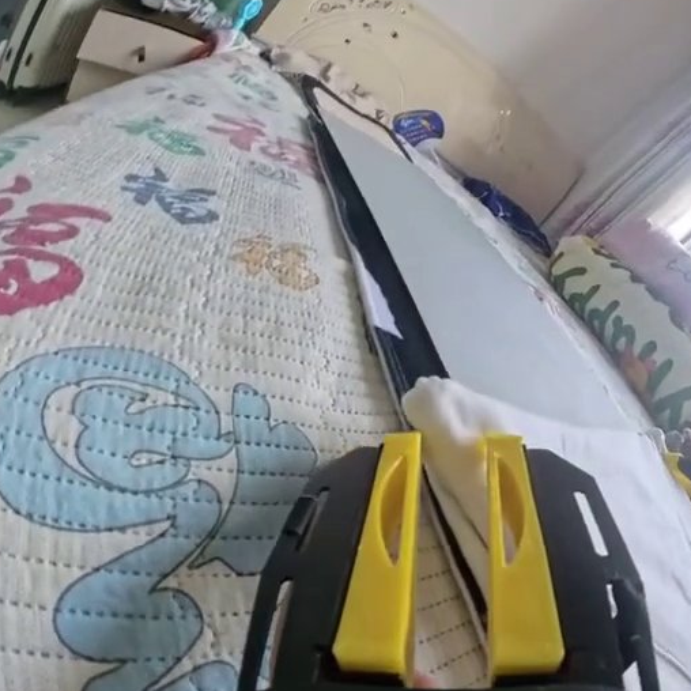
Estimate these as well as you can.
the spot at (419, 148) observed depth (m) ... 2.26
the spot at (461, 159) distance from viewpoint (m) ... 2.51
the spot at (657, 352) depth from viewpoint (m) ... 1.14
